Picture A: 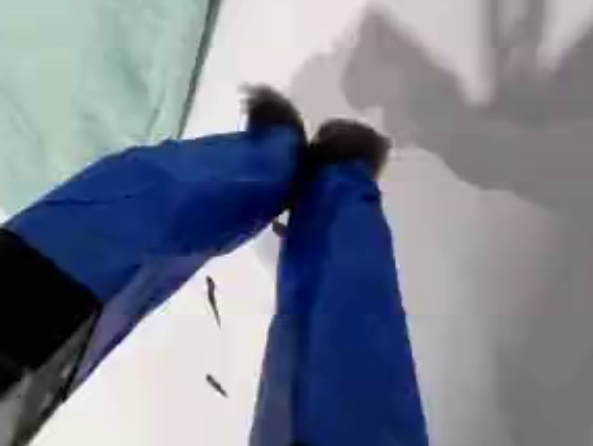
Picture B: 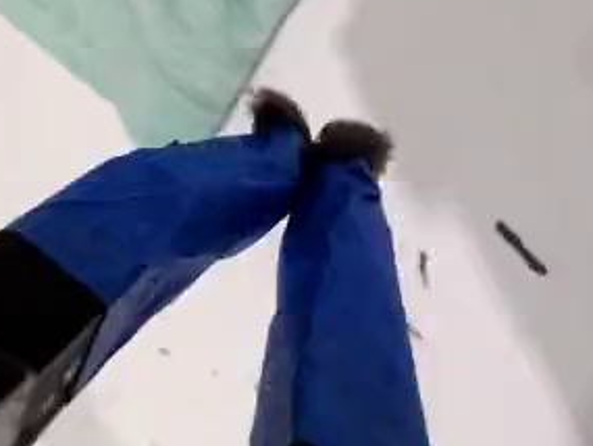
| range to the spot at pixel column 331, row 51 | 263mm. |
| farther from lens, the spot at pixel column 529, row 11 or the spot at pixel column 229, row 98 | The spot at pixel column 229, row 98. |
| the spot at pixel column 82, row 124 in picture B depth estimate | 321mm. |
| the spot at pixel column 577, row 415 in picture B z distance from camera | 247mm. |
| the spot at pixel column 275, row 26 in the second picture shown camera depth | 265mm. |
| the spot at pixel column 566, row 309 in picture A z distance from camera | 175mm. |
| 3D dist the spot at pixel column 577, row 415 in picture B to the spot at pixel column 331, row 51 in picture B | 110mm. |
